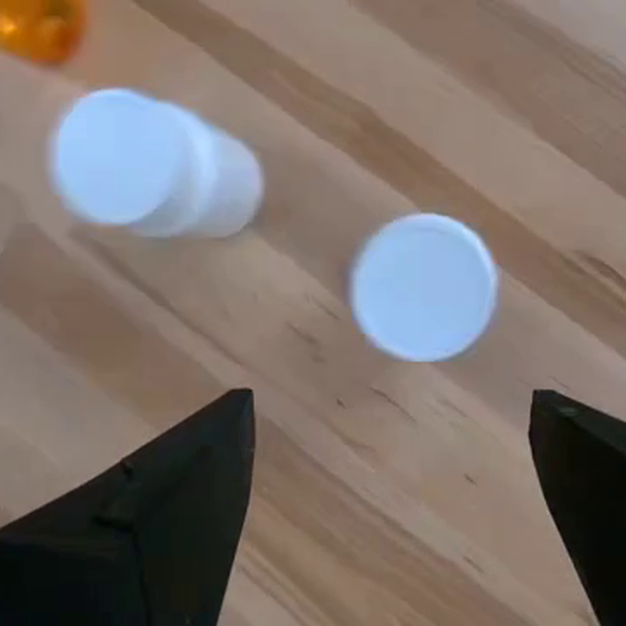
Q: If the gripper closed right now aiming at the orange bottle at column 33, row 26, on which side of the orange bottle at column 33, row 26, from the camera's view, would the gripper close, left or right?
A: Right
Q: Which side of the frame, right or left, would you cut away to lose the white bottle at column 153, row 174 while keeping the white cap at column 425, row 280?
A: Left
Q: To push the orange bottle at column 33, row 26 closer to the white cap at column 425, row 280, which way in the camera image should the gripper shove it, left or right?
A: Right
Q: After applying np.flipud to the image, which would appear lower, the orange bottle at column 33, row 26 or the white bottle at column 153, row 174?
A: The orange bottle
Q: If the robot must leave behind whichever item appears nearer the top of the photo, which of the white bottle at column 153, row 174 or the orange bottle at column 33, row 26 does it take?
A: The white bottle
